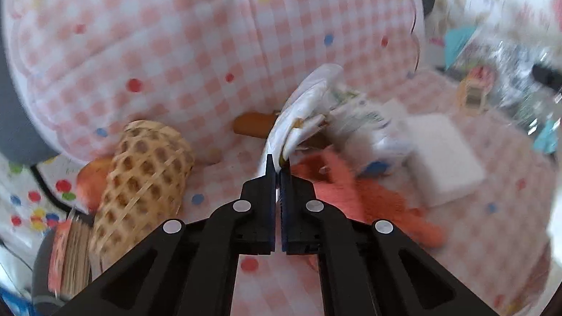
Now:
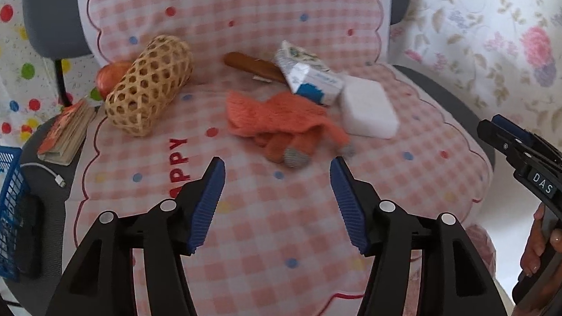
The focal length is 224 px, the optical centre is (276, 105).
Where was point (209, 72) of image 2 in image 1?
[217, 148]
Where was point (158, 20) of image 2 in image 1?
[123, 102]
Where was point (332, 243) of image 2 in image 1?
out of view
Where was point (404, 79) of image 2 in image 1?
[453, 83]
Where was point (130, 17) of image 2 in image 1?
[85, 106]
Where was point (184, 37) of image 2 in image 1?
[167, 117]
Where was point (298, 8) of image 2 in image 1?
[318, 28]
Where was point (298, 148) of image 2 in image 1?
hidden
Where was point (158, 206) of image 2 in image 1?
on the gripper
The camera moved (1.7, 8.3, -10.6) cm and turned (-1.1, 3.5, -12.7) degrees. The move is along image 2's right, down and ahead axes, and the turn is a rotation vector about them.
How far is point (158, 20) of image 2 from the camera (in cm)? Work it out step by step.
In image 1: (123, 102)
Lens distortion: too large to triangulate
Estimated depth ~ 27.6 cm
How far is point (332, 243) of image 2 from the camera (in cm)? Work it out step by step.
In image 1: out of view, so can't triangulate
Estimated depth ~ 16.0 cm
